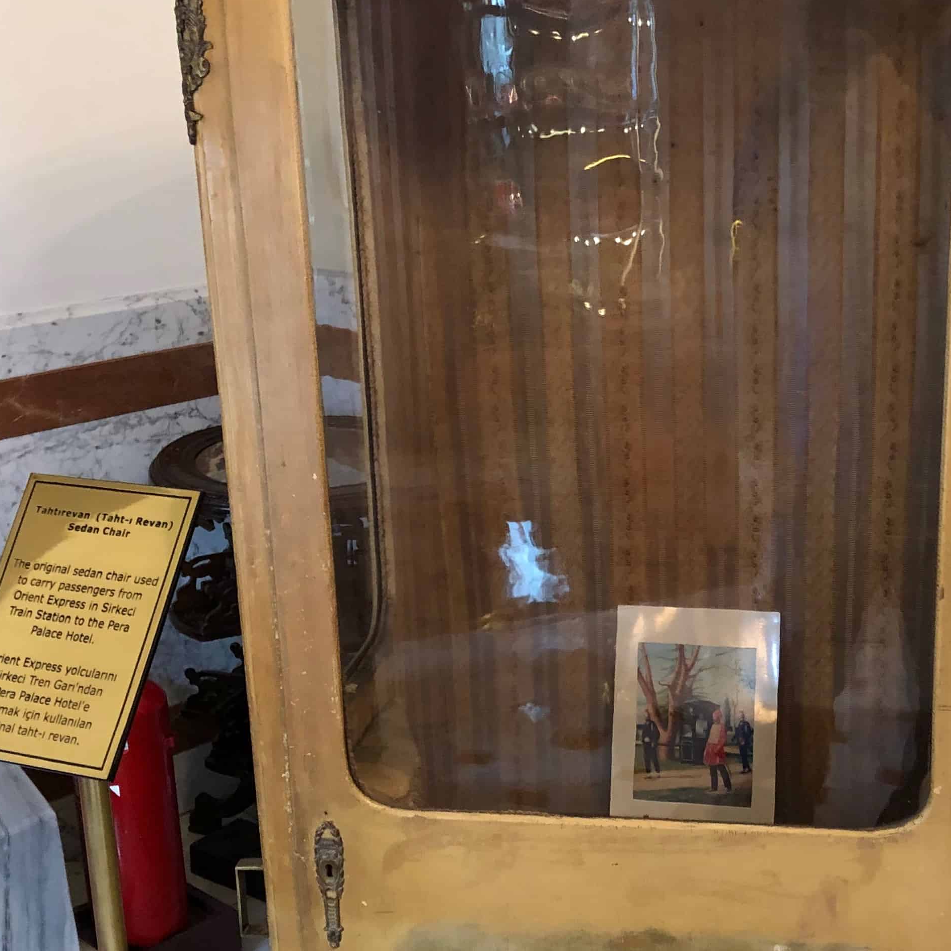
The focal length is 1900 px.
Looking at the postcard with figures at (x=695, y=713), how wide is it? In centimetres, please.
Close to 14.3 centimetres.

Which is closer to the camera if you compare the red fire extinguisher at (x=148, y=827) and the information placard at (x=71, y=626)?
Going with the information placard.

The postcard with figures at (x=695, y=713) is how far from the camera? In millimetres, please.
Its depth is about 1697 millimetres.

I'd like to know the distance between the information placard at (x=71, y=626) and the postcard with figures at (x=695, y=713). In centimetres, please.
My estimate is 57.2 centimetres.

